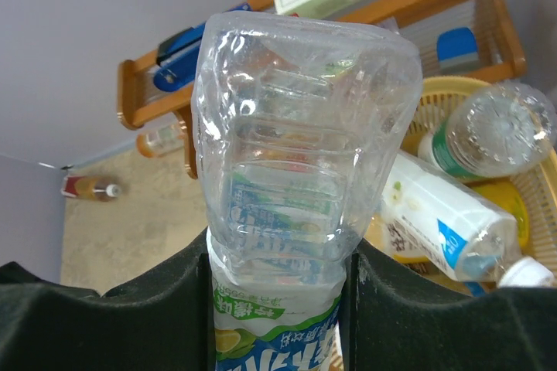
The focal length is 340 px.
Input: In standard image coordinates, is the x value of the bottle near (495, 138) less than half the image width?
[a] no
[b] yes
Output: a
Input: Which side of the bottle near (495, 138) do I nudge, right or left, so it ends up closer to the middle of the image?
[a] right
[b] left
Output: a
Input: Would swinging the camera left bring the white cap near (527, 274) closer to the middle of the image?
[a] yes
[b] no
Output: b
